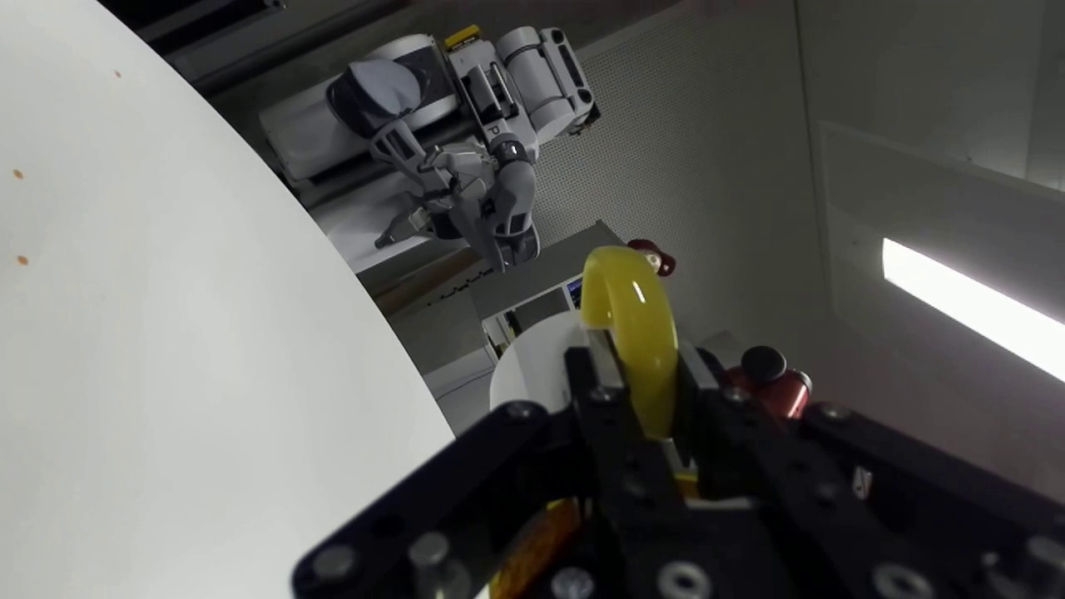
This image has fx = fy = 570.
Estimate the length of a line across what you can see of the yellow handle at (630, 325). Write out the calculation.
Real size ~ 6.0 cm
Opposite edges: (600, 247), (671, 428)
Size in the image = sqrt((671 - 600)**2 + (428 - 247)**2) = 194 px
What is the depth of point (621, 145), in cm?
276.8
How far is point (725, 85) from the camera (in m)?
2.76
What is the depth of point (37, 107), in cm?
30.3
